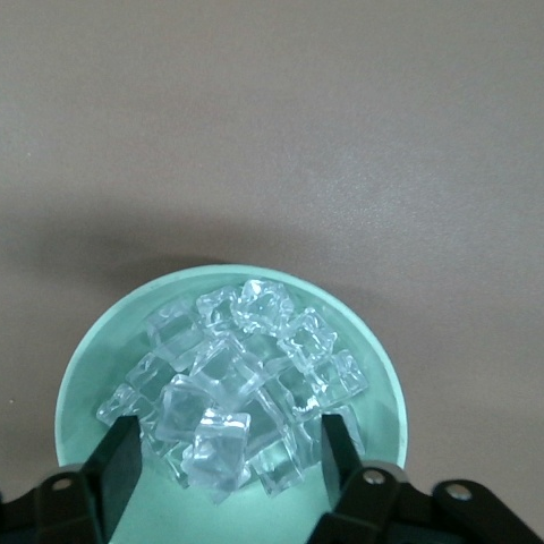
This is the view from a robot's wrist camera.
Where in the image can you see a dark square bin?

No dark square bin visible

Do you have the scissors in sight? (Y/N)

N

Does this frame include the ice? (Y/N)

Y

